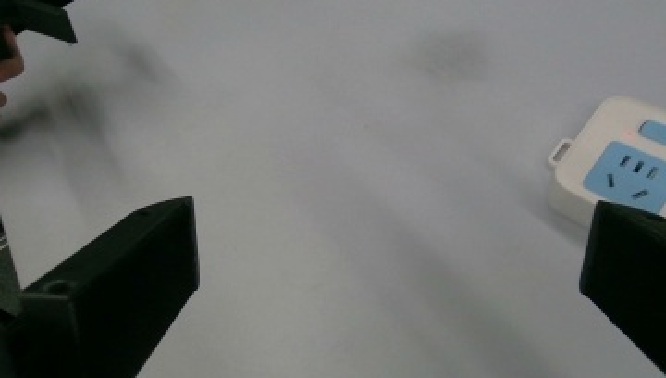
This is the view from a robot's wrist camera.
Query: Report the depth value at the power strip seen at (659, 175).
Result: approx. 7.4 in
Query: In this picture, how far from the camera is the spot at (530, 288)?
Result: approx. 8.1 in
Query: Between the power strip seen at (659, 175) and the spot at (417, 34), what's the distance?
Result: approx. 7.7 in
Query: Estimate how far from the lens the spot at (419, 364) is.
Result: approx. 8.0 in
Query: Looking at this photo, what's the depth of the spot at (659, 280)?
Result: approx. 2.8 in
